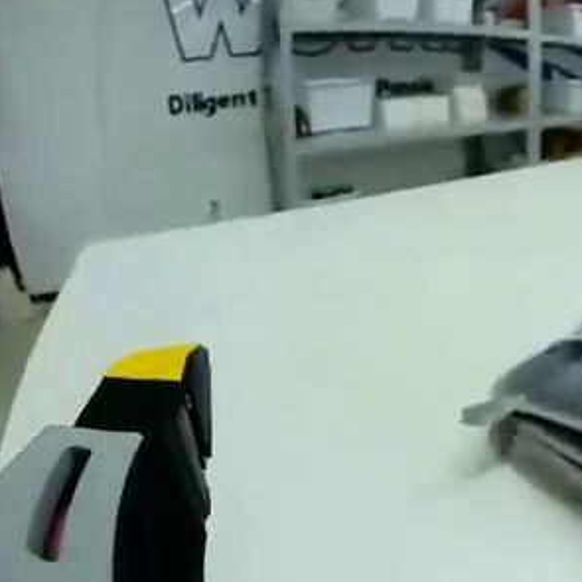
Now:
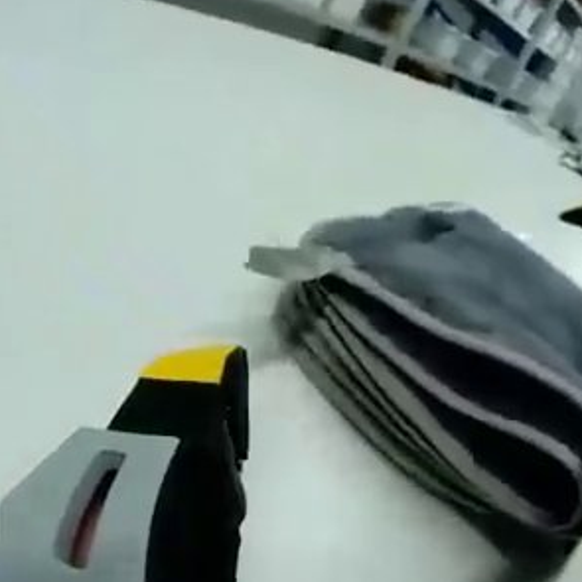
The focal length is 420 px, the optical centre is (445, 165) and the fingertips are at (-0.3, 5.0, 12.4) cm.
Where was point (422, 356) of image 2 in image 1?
[577, 444]
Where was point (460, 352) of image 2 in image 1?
out of view
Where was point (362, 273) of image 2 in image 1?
[531, 404]
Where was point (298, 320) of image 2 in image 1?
[504, 440]
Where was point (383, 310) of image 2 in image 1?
[547, 423]
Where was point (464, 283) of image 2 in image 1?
out of view
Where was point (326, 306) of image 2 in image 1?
[517, 427]
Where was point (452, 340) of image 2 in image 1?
out of view
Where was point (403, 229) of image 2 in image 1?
[560, 358]
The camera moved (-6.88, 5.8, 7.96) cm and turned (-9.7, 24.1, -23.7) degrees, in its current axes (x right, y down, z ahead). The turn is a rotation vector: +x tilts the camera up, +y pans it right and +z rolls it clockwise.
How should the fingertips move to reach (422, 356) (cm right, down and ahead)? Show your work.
In image 1: (577, 444)
Lens distortion: large, but it has little effect on this depth
Without the rotation = (577, 444) rotated by (9.7, -24.1, 23.7) degrees = (298, 346)
Parallax in x = 298 - 422 = -124 px
Pixels from centre = 298 - 445 = -147 px
Depth = (focal length · move right - pixels from centre · move ahead) / parallax = (420 · (-6.88) - (-147) · 7.96) / (-124) = (-2889.6 - (-1170.12)) / (-124) = -1719.48 / (-124) = 13.9 cm
Right of the camera ≈ -0.8 cm
Down from the camera ≈ 6.8 cm
Offset = (right, down, depth) - fingertips = (-0.8, 6.8, 13.9) - (-0.3, 5.0, 12.4) = (-0.5, 1.8, 1.5) cm
Is that point where the fingertips would close? maybe
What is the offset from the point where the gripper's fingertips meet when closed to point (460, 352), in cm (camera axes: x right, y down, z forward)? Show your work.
In image 1: out of view, so can't triangulate
Depth by eye ≈ 14.6 cm
Right of the camera ≈ 0.6 cm
Down from the camera ≈ 7.0 cm
Offset = (right, down, depth) - fingertips = (0.6, 7.0, 14.6) - (-0.3, 5.0, 12.4) = (0.9, 2.0, 2.2) cm
Is that point where the fingertips would close? no
